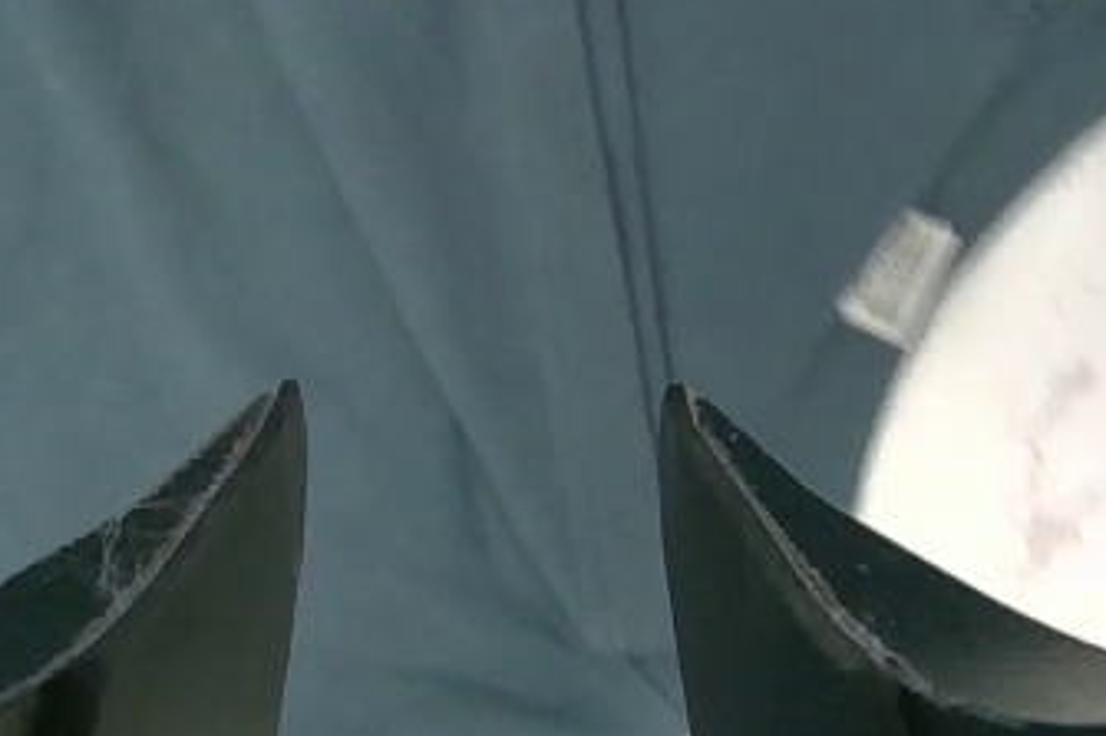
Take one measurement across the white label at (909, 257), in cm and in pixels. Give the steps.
Physical span ≈ 2.7 cm
Edges: (872, 332), (930, 217)
Apparent span = sqrt((930 - 872)^2 + (332 - 217)^2) = 129 px
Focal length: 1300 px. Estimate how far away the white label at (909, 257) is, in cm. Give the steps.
Distance = focal length * physical span / apparent span = 1300 * 2.7 / 129 = 27.2 cm
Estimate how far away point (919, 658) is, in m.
0.077
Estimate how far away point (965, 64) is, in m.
0.268
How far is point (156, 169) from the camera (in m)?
0.286
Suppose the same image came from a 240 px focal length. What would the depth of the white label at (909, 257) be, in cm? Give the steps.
Distance = focal length * physical span / apparent span = 240 * 2.7 / 129 = 5.0 cm
